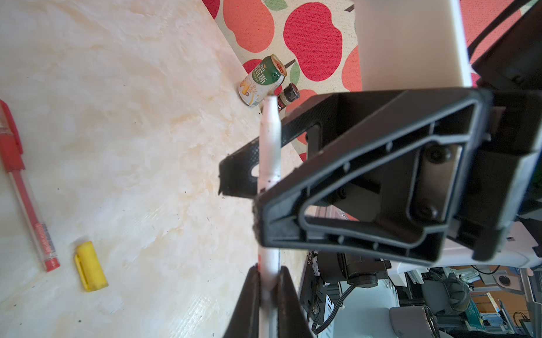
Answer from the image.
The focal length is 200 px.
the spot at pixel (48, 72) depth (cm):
20.6
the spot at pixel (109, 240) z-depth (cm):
19.7
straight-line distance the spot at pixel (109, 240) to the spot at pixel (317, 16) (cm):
61.0
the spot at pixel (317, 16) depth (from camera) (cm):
50.6
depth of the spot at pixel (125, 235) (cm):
20.9
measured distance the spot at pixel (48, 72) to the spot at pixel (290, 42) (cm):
51.6
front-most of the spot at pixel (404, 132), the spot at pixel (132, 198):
spot at pixel (404, 132)
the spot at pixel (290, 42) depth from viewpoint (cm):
55.2
